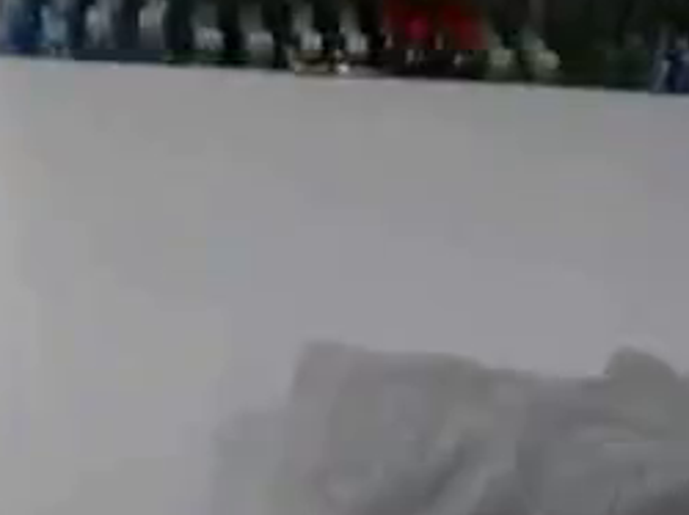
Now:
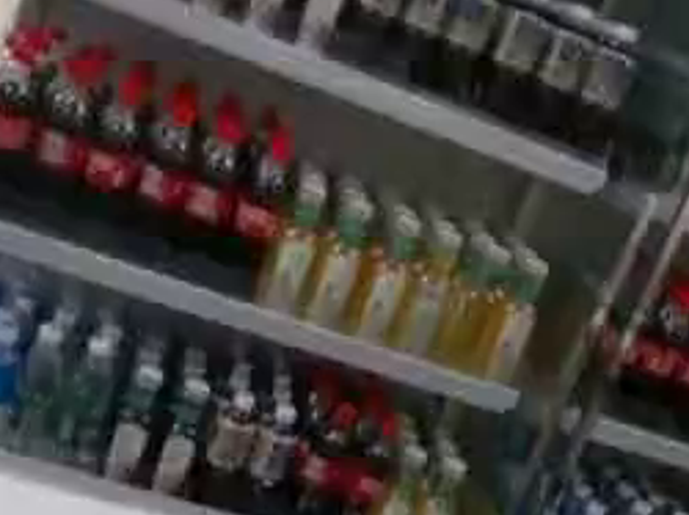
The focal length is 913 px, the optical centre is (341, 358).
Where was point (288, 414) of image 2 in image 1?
[359, 44]
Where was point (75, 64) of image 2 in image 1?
out of view
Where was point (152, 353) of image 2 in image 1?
[207, 18]
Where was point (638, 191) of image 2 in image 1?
out of view
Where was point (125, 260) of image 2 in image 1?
out of view
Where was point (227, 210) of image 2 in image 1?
out of view
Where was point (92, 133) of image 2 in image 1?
out of view
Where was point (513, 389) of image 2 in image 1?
out of view
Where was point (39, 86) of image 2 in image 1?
out of view
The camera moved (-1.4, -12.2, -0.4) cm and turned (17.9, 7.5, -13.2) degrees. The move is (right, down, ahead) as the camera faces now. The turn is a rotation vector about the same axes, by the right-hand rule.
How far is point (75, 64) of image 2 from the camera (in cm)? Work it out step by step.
In image 1: out of view, so can't triangulate
Depth ≈ 126.7 cm
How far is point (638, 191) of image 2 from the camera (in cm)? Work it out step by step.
In image 1: out of view, so can't triangulate
Depth ≈ 128.3 cm
